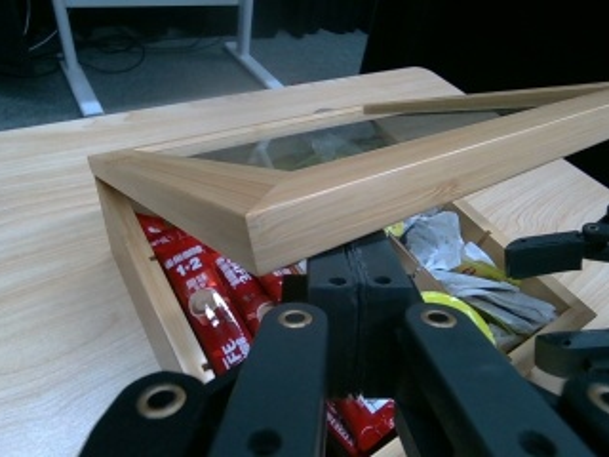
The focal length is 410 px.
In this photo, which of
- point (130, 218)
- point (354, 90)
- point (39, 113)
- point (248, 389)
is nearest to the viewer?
point (248, 389)

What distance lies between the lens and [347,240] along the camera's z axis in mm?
92

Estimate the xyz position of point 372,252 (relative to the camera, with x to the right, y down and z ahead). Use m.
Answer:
(0.015, 0.005, 0.091)

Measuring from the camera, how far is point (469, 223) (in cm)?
29.4

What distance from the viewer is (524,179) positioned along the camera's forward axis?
483 millimetres

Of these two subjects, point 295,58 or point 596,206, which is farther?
point 295,58

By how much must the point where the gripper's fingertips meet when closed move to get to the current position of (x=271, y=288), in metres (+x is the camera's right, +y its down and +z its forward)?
(-0.026, 0.023, 0.101)

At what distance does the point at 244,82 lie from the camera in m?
1.901

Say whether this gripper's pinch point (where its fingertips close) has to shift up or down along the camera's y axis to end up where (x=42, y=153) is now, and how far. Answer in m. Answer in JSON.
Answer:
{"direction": "up", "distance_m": 0.075}

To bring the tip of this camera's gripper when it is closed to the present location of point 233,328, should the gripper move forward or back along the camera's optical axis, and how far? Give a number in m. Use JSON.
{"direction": "forward", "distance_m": 0.088}

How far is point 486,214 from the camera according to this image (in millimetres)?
425

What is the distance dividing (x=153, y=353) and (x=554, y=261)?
0.247 metres

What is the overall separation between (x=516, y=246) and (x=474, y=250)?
4.2 centimetres

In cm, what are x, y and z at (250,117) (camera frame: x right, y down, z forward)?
(-6.2, -12.7, 46.9)

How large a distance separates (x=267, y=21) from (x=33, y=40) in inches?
47.23

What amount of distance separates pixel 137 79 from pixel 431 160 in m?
1.927

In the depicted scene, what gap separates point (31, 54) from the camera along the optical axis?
5.462 ft

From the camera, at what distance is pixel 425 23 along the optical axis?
107.7cm

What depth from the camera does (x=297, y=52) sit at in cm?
225.0

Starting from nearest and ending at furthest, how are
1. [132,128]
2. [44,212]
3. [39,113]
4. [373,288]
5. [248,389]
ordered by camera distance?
1. [248,389]
2. [373,288]
3. [44,212]
4. [132,128]
5. [39,113]

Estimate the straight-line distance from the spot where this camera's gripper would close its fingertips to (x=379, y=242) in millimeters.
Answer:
21

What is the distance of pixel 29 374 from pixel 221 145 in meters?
0.181

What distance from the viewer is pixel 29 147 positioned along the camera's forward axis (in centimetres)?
36.8

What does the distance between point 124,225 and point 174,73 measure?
1.818 m

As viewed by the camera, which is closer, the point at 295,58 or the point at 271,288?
the point at 271,288

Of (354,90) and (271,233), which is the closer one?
(271,233)

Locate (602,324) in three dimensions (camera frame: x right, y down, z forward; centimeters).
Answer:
(25.1, 8.1, 34.7)
